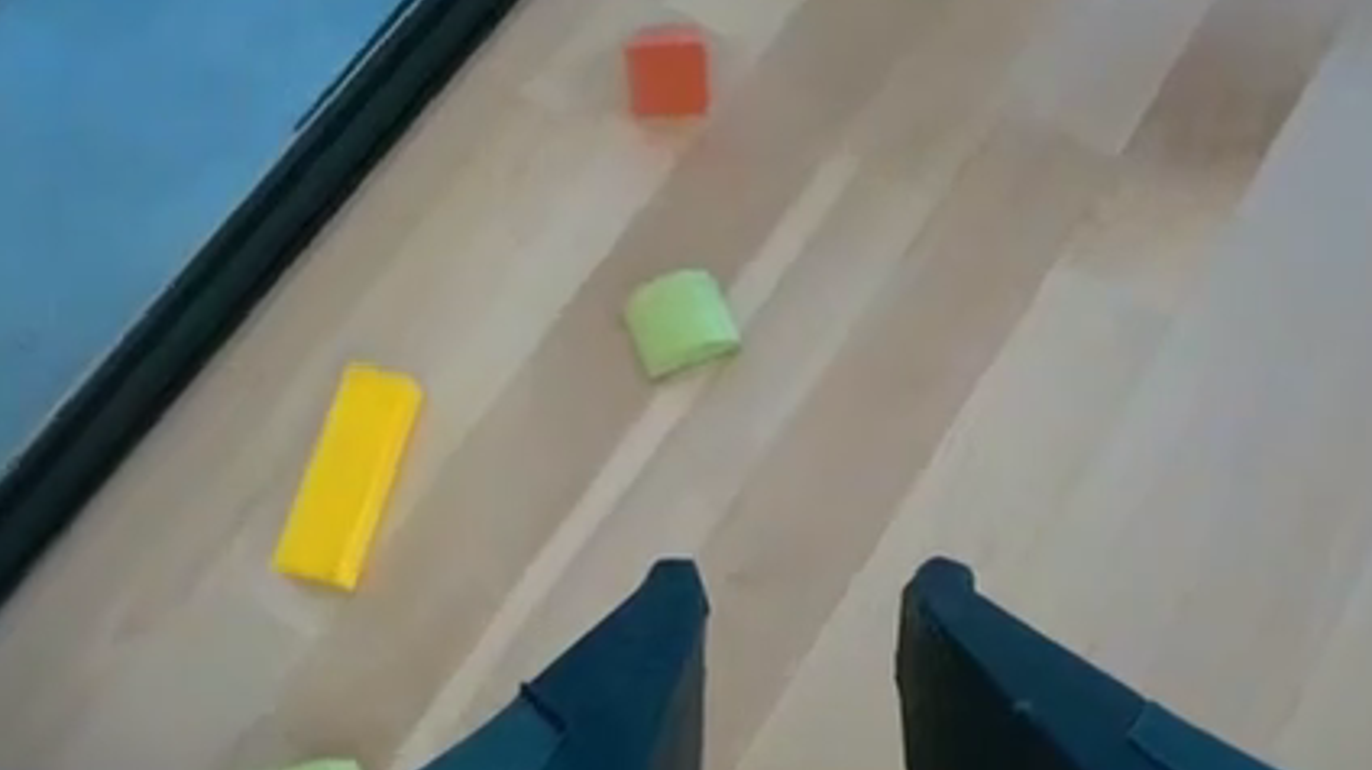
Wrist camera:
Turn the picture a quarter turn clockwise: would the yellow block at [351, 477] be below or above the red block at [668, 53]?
above
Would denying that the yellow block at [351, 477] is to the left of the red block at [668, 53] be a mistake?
yes
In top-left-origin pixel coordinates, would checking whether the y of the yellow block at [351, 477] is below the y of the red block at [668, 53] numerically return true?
no
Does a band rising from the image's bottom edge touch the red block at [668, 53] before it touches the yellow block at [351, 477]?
no
